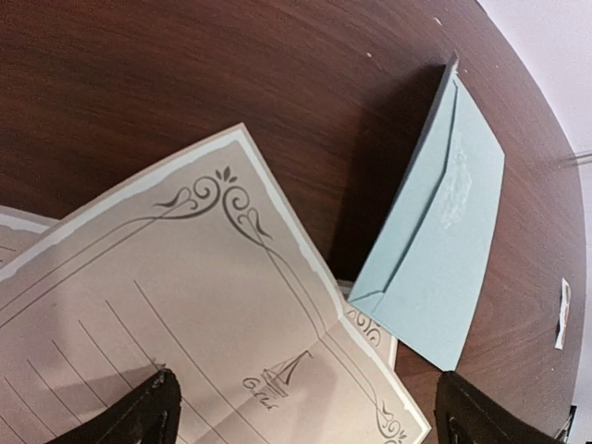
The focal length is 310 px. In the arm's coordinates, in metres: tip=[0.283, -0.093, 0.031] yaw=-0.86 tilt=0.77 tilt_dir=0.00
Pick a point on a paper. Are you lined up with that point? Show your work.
Paper: at (190, 270)
Spot straight below the gripper: (275, 373)
Gap right in the image ≈ -0.034 m
Gap up in the image ≈ 0.040 m
Image right, in the arm's axes = (cos(yaw), sin(yaw)) = (cos(-0.86), sin(-0.86)) = (0.652, -0.758)
Image up, in the arm's axes = (-sin(yaw), cos(yaw)) = (0.758, 0.652)
Move = gap right × image right + gap up × image up = -0.034 × (0.652, -0.758) + 0.040 × (0.758, 0.652) = (0.008, 0.052) m
Goal = tip + move = (0.283, -0.093) + (0.008, 0.052) = (0.291, -0.041) m
Length of the move = √(0.008² + 0.052²) = 0.053 m
Lined up (within 0.02 m)? 0.053 ≥ 0.02, so no
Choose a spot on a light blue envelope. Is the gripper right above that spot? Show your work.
Light blue envelope: at (418, 284)
Spot straight below the gripper: (275, 373)
Gap right in the image ≈ 0.086 m
Gap up in the image ≈ 0.033 m
Image right, in the arm's axes = (cos(yaw), sin(yaw)) = (cos(-0.86), sin(-0.86)) = (0.652, -0.758)
Image up, in the arm's axes = (-sin(yaw), cos(yaw)) = (0.758, 0.652)
Move = gap right × image right + gap up × image up = 0.086 × (0.652, -0.758) + 0.033 × (0.758, 0.652) = (0.081, -0.044) m
Goal = tip + move = (0.283, -0.093) + (0.081, -0.044) = (0.364, -0.137) m
Length of the move = √(0.081² + (-0.044)²) = 0.092 m
Lined up (within 0.02 m)? 0.092 ≥ 0.02, so no
